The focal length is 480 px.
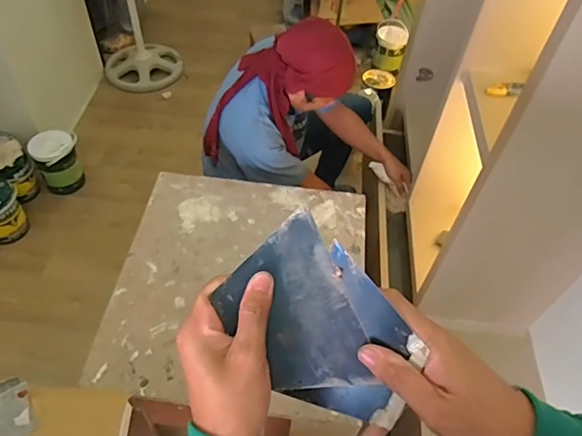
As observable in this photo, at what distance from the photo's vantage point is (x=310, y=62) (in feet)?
3.806

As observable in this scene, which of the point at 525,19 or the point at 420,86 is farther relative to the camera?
the point at 420,86

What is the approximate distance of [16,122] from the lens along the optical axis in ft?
6.870

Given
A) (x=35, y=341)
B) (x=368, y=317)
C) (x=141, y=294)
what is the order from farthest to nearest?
1. (x=35, y=341)
2. (x=141, y=294)
3. (x=368, y=317)

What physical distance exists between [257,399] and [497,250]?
0.926 m

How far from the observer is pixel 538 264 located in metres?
1.083

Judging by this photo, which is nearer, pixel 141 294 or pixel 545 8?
pixel 545 8

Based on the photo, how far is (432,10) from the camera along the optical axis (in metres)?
1.473

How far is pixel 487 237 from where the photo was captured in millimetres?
1099

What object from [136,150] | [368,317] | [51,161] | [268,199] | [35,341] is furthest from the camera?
[136,150]

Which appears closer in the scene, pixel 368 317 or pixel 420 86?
pixel 368 317

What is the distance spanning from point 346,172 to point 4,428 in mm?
1790

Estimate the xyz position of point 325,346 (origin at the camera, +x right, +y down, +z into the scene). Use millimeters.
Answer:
(26, 98, 363)

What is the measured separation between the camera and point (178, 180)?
129.3 centimetres

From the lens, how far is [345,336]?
14.30 inches

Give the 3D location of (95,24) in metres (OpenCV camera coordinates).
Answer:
(-1.019, -1.007, 2.496)

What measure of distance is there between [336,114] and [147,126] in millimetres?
1131

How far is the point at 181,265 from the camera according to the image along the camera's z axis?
111.8 centimetres

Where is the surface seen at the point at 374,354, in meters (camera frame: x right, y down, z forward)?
(0.061, 0.100, 0.347)

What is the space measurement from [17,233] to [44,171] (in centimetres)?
27.8

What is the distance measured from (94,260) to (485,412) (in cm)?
172.3

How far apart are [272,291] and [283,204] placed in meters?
0.900

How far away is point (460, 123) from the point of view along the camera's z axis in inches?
46.81
